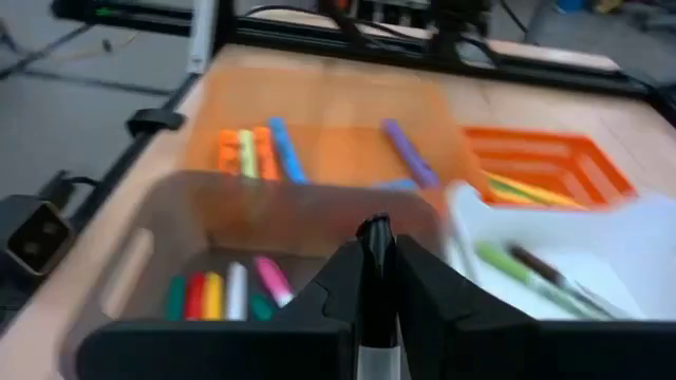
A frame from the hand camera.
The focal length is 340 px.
Prompt: Tell me which of the point at [598, 74] and the black marker seen at [372, 243] sits nearer to the lens.
Response: The black marker seen at [372, 243]

Prompt: Estimate, in the real 3D scene, the distance from the point at [583, 188] to the black marker seen at [372, 243]. (Unit: millimetres)
Response: 369 mm

Prompt: Which is nearer in depth, the point at [583, 188] or the point at [130, 297]?
Response: The point at [130, 297]

Prompt: Which of the point at [30, 255] and the point at [353, 296] is at the front, depth-wise?
Response: The point at [353, 296]

Prompt: How far away from the viewer does the point at [151, 286] sit in millimetres?
Response: 227 mm

Prompt: Taking depth into account, what's the distance between the point at [130, 297] and the point at [116, 261] in millimetres?
Response: 24 mm

Prompt: The point at [116, 261]: less than 430 mm from camera?
Response: Yes

